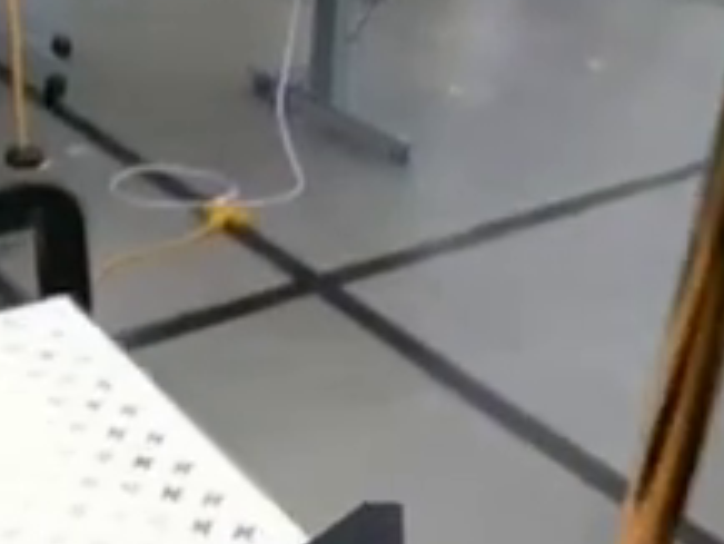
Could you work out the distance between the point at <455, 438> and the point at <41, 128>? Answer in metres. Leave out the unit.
1.627
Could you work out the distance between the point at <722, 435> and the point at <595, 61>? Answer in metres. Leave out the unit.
2.280
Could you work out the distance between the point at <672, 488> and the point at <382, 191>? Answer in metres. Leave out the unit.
2.750
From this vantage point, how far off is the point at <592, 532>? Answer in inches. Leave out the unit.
68.2
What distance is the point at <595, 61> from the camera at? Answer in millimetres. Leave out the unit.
3995
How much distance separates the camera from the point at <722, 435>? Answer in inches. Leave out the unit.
78.7
